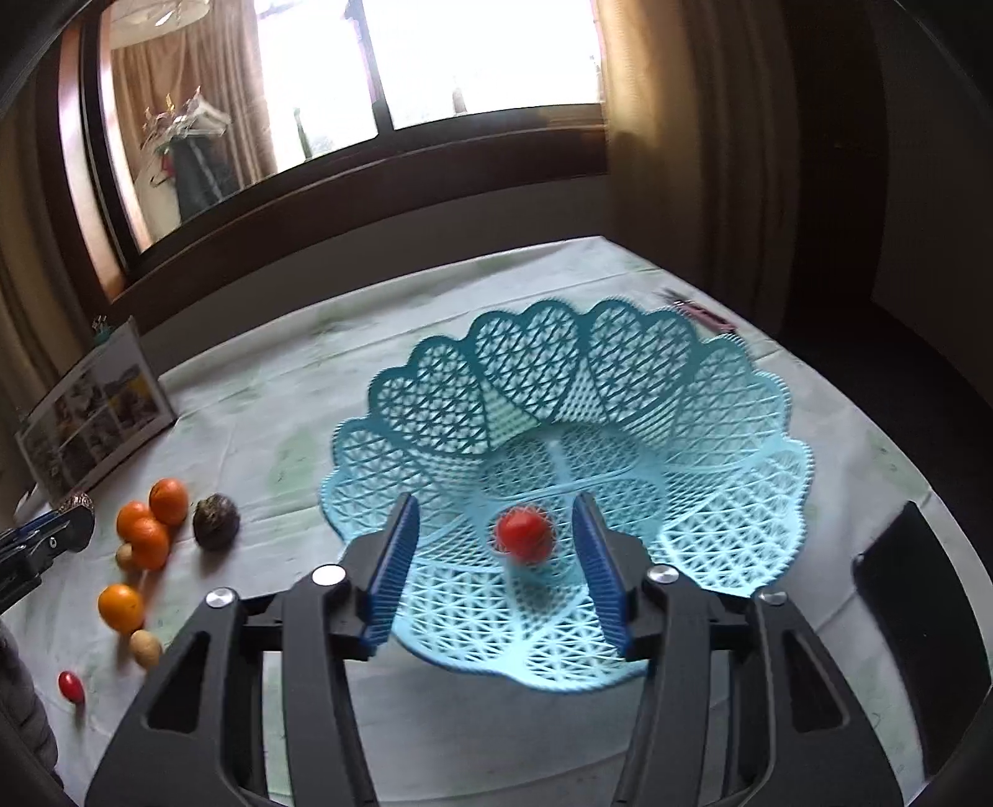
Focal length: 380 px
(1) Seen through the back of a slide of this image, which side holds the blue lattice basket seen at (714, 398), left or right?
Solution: left
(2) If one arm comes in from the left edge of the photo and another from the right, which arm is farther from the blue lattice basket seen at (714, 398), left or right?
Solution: left
